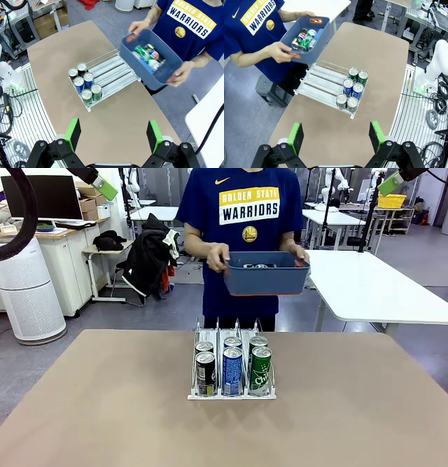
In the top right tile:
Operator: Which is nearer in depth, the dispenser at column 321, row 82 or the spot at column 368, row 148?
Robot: the spot at column 368, row 148
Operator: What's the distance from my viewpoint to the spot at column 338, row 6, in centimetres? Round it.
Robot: around 117 centimetres
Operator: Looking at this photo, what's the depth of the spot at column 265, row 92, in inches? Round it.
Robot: around 51 inches
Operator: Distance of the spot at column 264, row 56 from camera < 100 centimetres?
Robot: yes
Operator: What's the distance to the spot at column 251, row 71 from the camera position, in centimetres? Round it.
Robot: around 197 centimetres
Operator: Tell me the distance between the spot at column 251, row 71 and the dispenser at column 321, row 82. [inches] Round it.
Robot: around 76 inches
